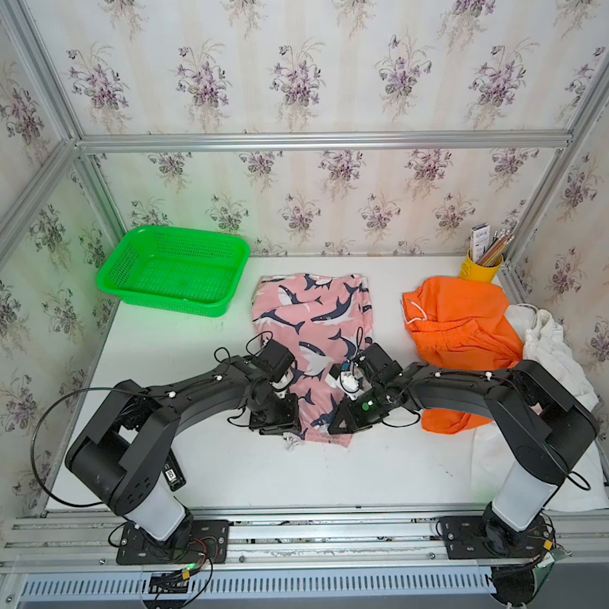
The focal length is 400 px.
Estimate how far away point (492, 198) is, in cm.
112.9
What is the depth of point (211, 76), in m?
0.881
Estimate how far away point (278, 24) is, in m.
0.814
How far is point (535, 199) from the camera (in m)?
1.106
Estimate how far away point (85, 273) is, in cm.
104.3
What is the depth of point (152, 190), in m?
1.095
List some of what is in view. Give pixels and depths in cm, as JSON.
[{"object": "aluminium front rail frame", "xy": [56, 561], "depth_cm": 73.0}, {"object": "pencils in cup", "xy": [487, 248], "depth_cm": 109.0}, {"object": "green plastic basket", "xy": [185, 271], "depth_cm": 118.7}, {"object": "yellow pen cup", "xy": [469, 269], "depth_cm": 108.3}]
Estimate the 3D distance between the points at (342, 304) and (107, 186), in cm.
71.5
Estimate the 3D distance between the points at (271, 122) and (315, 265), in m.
0.438
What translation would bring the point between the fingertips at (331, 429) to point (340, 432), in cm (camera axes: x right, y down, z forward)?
1.6, -0.7, -3.6
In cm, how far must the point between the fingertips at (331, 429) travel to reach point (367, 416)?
11.7
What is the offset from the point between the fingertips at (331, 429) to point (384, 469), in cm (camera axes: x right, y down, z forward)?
10.9, 7.1, -3.6
